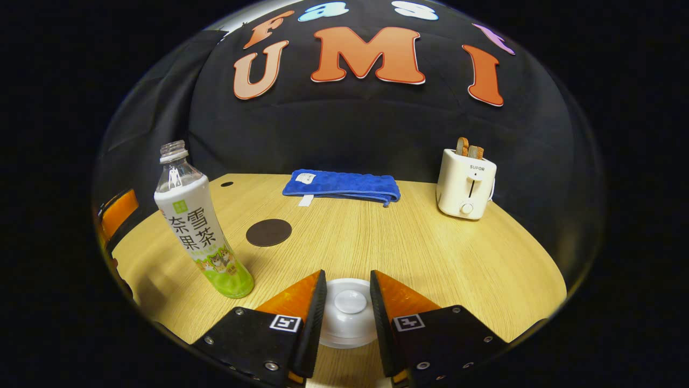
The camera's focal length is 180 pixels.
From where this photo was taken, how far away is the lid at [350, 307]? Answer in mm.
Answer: ~107 mm.
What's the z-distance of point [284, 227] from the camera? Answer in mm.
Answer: ~334 mm.
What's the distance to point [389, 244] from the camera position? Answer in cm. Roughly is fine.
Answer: ~29 cm.
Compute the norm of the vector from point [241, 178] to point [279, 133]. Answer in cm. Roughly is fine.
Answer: ~28 cm.
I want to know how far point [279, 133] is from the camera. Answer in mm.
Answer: ~591 mm.
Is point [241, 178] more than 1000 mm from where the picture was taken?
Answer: No.
